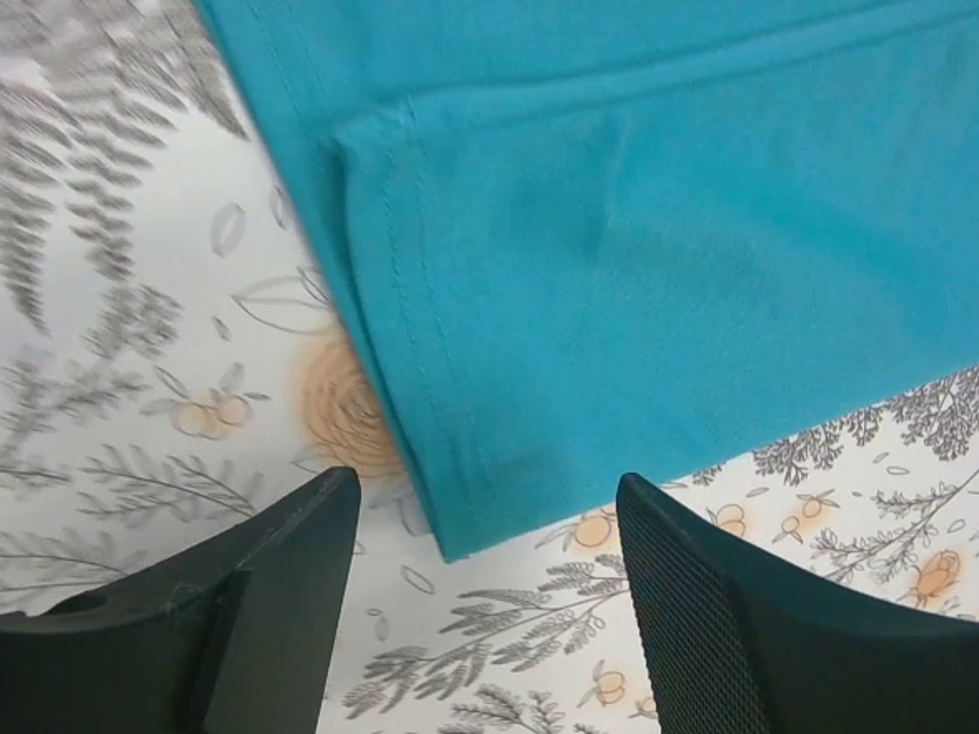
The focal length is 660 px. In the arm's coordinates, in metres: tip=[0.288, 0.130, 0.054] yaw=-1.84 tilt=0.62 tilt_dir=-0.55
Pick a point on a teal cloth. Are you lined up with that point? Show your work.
Teal cloth: at (651, 237)
Where the gripper would land if lowered straight down: (462, 443)
Offset right in the picture ≈ 0.053 m
Offset up in the picture ≈ 0.054 m
Picture right, in the arm's axes = (cos(yaw), sin(yaw)) = (cos(-1.84), sin(-1.84)) = (-0.266, -0.964)
Picture up, in the arm's axes = (-sin(yaw), cos(yaw)) = (0.964, -0.266)
Move = offset right × picture right + offset up × picture up = 0.053 × (-0.266, -0.964) + 0.054 × (0.964, -0.266) = (0.038, -0.065) m
Goal = tip + move = (0.288, 0.130) + (0.038, -0.065) = (0.326, 0.065) m
Length of the move = √(0.038² + (-0.065)²) = 0.075 m
Lined up (within 0.02 m)? 0.075 ≥ 0.02, so no
